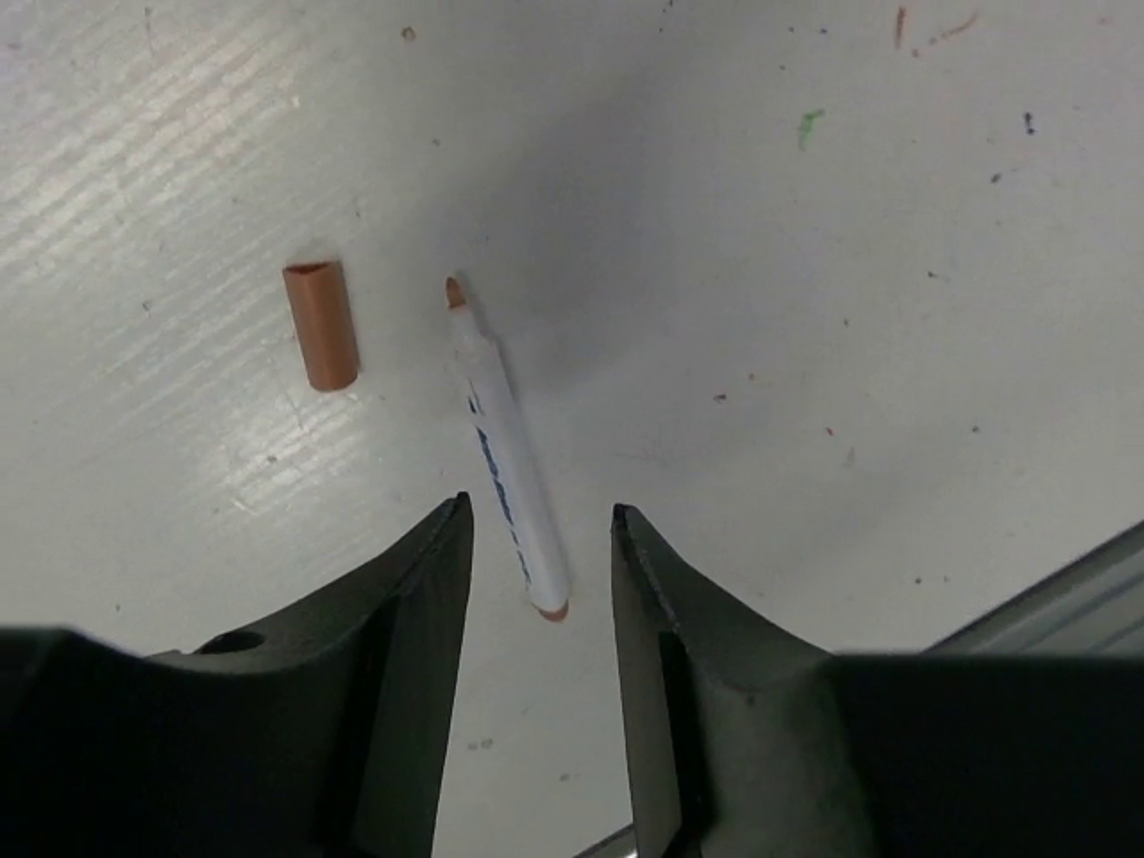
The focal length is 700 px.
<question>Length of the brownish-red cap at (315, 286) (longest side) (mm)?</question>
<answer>32 millimeters</answer>
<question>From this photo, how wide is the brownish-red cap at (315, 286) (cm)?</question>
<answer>1.3 centimeters</answer>
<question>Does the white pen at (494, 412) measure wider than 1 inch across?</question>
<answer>no</answer>
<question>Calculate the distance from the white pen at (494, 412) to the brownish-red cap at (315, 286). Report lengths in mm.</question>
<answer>57 millimeters</answer>
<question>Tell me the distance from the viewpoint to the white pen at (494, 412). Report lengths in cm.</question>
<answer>19.5 centimeters</answer>
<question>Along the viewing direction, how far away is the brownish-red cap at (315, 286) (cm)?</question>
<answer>16.6 centimeters</answer>
